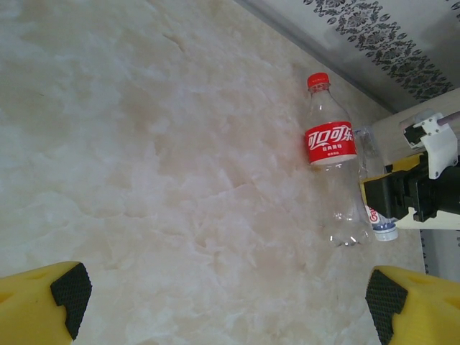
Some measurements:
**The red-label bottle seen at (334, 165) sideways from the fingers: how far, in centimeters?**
Right 15.6 centimeters.

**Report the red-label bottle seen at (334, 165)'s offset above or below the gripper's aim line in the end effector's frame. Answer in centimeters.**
Down 9.6 centimeters.

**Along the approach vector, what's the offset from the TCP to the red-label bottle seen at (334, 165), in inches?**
12.1 inches.

